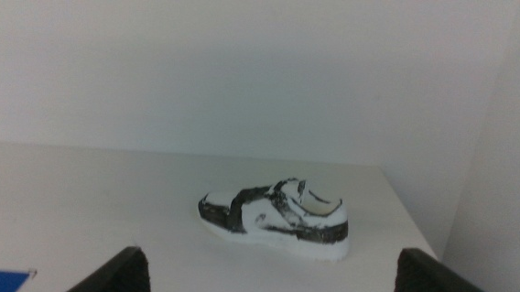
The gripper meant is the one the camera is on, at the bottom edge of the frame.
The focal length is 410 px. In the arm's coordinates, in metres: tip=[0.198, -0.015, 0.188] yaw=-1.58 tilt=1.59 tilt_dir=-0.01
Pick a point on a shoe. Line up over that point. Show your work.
Shoe: at (276, 217)
Spot straight below the gripper: below the image
Error right in the image ≈ 0.018 m
Error up in the image ≈ 0.280 m
Image right, in the arm's axes = (cos(yaw), sin(yaw)) = (cos(-1.58), sin(-1.58)) = (-0.009, -1.000)
Image up, in the arm's axes = (-sin(yaw), cos(yaw)) = (1.000, -0.009)
Move = error right × image right + error up × image up = 0.018 × (-0.009, -1.000) + 0.280 × (1.000, -0.009) = (0.280, -0.021) m
New position = tip + move = (0.198, -0.015) + (0.280, -0.021) = (0.478, -0.036) m
Distance to move = √(0.280² + (-0.021)²) = 0.281 m
Lined up before moving (within 0.02 m)? 0.281 ≥ 0.02, so no
